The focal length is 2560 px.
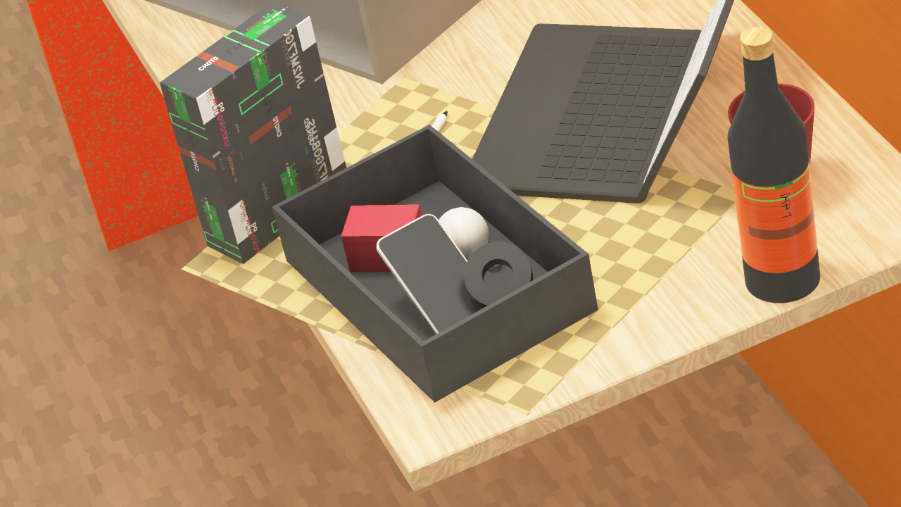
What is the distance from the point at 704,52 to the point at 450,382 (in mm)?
434

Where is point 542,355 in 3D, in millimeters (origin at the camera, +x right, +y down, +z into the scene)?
(92, 102, 2562)

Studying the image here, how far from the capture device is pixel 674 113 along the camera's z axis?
269.9cm

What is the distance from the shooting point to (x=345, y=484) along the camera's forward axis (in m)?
3.822

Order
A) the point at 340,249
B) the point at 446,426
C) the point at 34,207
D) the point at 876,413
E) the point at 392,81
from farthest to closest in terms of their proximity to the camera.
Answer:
the point at 34,207
the point at 876,413
the point at 392,81
the point at 340,249
the point at 446,426

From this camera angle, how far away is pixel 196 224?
4.372 metres

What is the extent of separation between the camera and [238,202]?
271.3cm

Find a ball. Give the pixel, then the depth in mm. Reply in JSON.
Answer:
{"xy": [465, 229], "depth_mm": 2653}

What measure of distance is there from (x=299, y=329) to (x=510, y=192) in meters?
1.508

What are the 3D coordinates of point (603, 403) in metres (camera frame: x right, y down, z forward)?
(0.151, 0.148, 2.522)

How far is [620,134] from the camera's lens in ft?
9.181

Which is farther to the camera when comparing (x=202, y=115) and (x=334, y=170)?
(x=334, y=170)

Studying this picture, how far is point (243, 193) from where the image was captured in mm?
2713

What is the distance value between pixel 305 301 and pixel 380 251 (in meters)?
0.123

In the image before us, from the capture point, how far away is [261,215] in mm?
2747

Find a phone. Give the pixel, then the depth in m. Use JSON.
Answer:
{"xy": [429, 271], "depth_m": 2.607}

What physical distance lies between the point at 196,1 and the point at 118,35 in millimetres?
1004

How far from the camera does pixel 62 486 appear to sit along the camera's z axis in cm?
392.3

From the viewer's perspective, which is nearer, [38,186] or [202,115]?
[202,115]
